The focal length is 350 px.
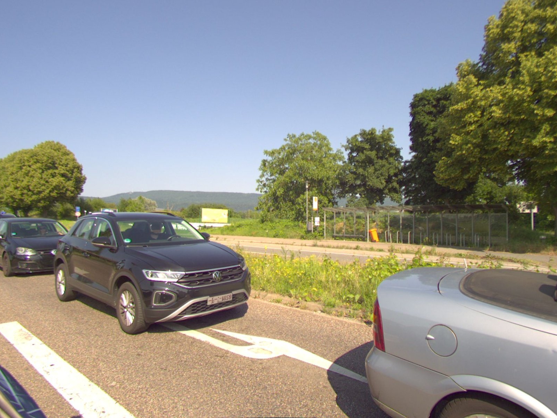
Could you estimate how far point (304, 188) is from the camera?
34.6 m

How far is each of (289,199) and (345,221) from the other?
6231 millimetres

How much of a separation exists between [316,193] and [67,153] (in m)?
62.9

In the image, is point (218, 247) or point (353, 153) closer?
point (218, 247)

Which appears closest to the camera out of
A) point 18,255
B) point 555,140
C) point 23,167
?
point 18,255

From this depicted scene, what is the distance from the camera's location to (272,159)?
37251mm

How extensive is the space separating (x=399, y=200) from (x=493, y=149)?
1318cm

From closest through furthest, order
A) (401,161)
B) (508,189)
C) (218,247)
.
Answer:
(218,247) → (401,161) → (508,189)

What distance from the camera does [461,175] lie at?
20.8 meters

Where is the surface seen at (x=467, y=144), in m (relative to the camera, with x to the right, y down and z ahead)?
(10.43, -3.44, 19.00)

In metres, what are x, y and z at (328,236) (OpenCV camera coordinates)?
(4.08, 2.17, 28.15)

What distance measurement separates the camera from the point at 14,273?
856 centimetres

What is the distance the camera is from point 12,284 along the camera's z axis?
7870 mm

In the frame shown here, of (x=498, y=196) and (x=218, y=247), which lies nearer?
(x=218, y=247)

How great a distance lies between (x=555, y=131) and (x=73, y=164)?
257 feet

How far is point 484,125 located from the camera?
21737mm

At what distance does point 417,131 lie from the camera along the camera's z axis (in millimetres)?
29806

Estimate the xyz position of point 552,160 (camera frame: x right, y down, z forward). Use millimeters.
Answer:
(12185, -2077, 15298)

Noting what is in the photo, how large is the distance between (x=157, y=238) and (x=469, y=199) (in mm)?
31059

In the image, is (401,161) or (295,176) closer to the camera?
(401,161)

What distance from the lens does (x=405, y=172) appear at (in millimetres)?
33790

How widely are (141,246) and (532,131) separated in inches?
700

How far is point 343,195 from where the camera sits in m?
33.6
